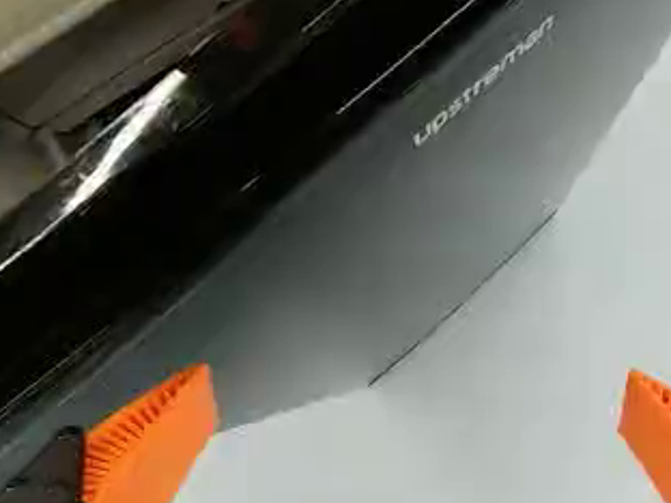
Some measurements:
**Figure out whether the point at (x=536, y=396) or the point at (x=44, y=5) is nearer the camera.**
the point at (x=44, y=5)

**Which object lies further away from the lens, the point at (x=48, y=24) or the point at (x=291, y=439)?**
the point at (x=291, y=439)

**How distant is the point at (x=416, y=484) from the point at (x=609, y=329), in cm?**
~42.4cm

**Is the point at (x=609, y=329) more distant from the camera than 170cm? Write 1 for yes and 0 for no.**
0

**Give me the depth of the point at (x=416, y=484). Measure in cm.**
~84.0cm

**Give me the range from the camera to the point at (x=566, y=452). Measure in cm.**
~79.2cm

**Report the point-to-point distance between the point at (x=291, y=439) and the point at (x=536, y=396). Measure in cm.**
~43.1cm

